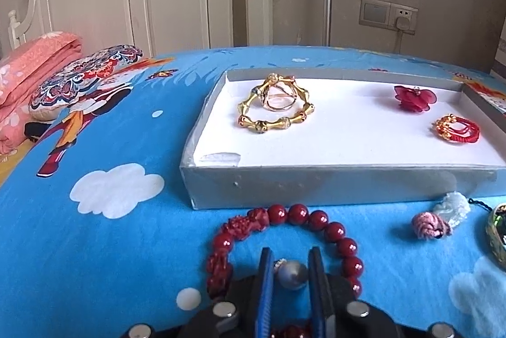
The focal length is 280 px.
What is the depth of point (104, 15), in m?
0.71
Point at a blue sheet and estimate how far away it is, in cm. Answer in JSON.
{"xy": [61, 279], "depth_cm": 11.6}
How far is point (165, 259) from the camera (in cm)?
13.5
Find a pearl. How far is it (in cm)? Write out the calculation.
Pixel: (291, 275)
Edges: (291, 260), (291, 290)
Span in pixels = 290 − 260 = 30 px
True span ≈ 1.3 cm
Depth = focal length × true span ÷ span in pixels = 280 × 1.3 ÷ 30 = 12.1 cm
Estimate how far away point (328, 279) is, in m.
0.10
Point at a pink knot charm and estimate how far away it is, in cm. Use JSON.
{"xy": [428, 226], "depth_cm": 13.4}
